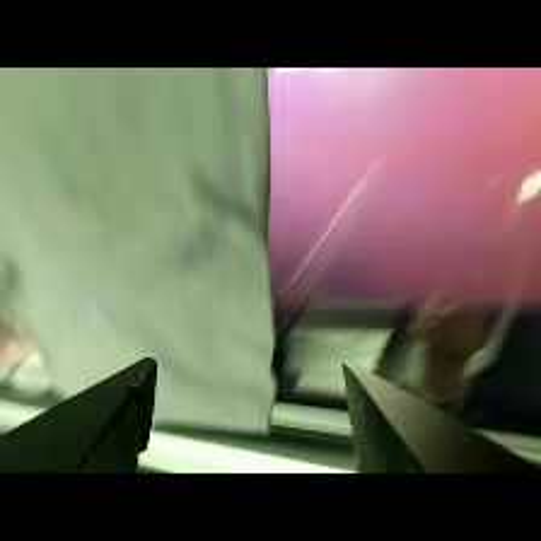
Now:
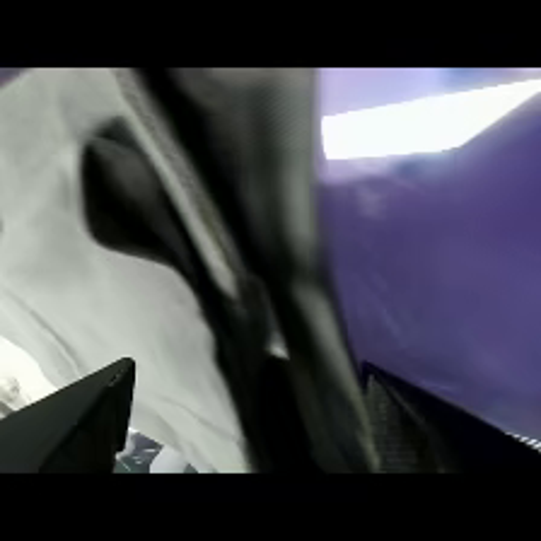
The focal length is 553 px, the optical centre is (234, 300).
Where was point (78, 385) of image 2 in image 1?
on the gripper
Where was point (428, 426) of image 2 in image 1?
on the gripper
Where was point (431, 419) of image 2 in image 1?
on the gripper
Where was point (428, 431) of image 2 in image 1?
on the gripper
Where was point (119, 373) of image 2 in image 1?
on the gripper
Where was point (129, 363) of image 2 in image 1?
on the gripper
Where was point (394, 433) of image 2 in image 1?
on the gripper
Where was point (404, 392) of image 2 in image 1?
on the gripper
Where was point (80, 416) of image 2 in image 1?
on the gripper
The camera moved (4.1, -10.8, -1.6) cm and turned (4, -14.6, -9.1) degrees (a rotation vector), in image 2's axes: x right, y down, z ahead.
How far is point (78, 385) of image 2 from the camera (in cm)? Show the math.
Match in image 1: it moves with the camera, so can't triangulate
Estimated depth ≈ 13.9 cm
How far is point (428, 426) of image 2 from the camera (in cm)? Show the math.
Match in image 1: it moves with the camera, so can't triangulate
Estimated depth ≈ 12.1 cm
